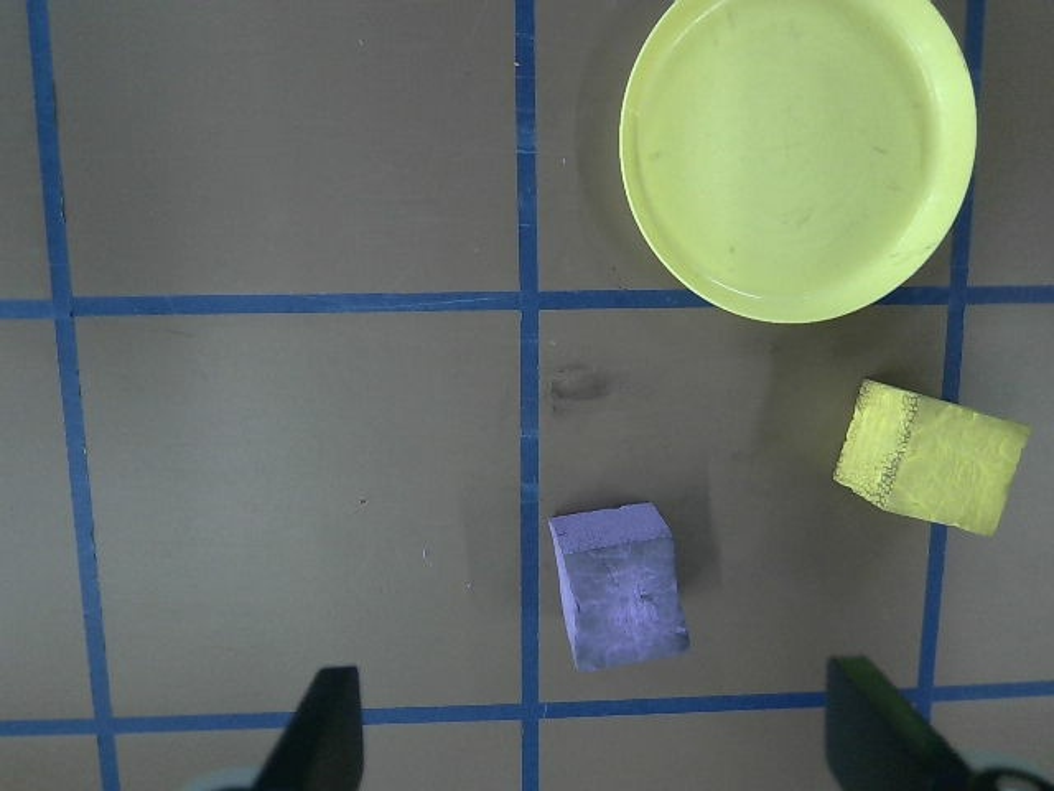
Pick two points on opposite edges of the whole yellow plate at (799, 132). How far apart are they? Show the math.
Physical size ~ 18.0 cm
Edge pixels: (621, 161), (972, 161)
Size in pixels = 972 - 621 = 351 px
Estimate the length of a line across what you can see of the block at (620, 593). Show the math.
Physical size ~ 7.9 cm
Edge pixels: (606, 510), (632, 663)
Size in pixels = sqrt((632 - 606)**2 + (663 - 510)**2) = 155 px
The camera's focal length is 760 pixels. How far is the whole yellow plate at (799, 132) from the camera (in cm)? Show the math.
Distance = focal length * physical size / size in pixels = 760 * 18.0 / 351 = 39.0 cm
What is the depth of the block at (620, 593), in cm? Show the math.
Distance = focal length * physical size / size in pixels = 760 * 7.9 / 155 = 38.7 cm
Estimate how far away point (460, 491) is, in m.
0.420
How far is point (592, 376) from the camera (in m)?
0.414
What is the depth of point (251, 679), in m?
0.431
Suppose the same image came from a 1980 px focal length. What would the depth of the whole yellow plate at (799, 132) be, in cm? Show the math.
Distance = focal length * physical size / size in pixels = 1980 * 18.0 / 351 = 101.5 cm
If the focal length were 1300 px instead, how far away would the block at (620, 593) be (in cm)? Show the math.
Distance = focal length * physical size / size in pixels = 1300 * 7.9 / 155 = 66.3 cm
